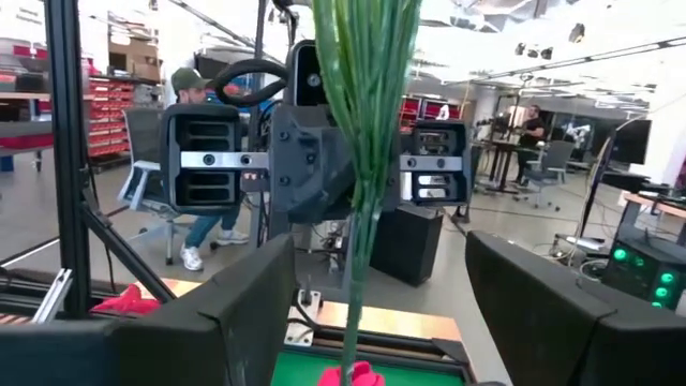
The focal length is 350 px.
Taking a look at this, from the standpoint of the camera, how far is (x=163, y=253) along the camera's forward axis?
2.802m

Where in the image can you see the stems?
[359, 161]

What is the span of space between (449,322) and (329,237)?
2.003 meters

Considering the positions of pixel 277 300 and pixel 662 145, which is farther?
pixel 662 145

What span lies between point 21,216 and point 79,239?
3.404m

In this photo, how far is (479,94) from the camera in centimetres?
530.9

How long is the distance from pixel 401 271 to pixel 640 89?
4.063m

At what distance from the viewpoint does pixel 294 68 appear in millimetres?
225

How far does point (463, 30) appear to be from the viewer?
5.030m

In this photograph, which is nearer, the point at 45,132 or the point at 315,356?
the point at 315,356

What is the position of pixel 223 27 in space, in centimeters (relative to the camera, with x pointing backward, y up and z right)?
(-479.5, 228.5, -163.5)

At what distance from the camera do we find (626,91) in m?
4.423

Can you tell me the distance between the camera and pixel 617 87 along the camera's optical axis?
175.80 inches

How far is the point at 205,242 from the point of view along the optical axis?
297.6 centimetres

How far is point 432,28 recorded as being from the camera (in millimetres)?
5026

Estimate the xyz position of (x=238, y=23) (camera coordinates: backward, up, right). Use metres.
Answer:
(-4.875, 2.383, -1.449)

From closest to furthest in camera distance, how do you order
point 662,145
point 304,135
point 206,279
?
point 304,135 < point 206,279 < point 662,145

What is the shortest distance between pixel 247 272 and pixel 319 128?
118 mm
